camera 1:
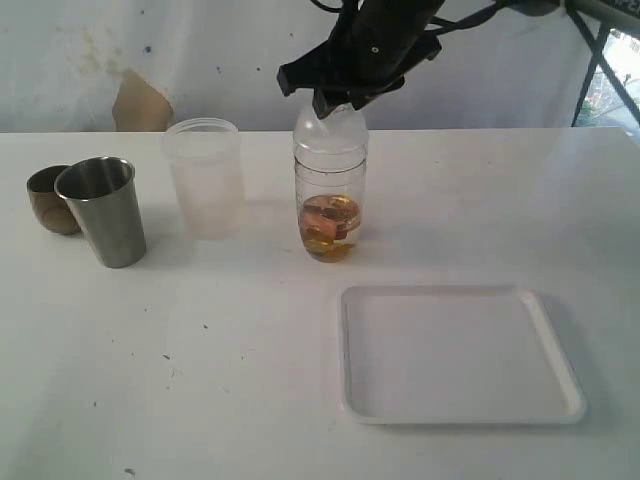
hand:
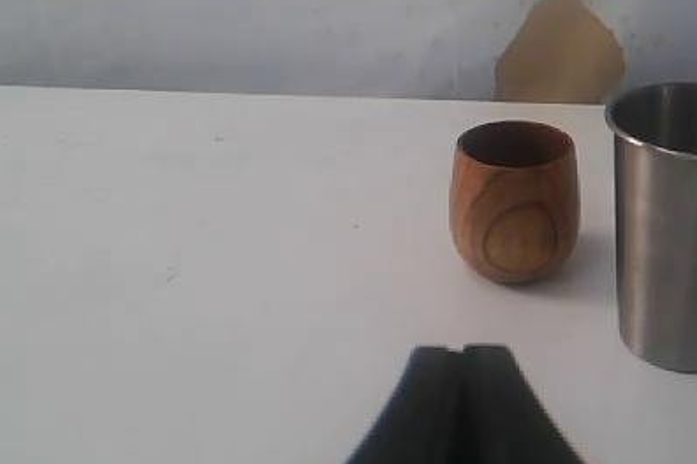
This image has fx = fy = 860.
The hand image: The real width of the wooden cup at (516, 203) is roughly 7.2 centimeters.
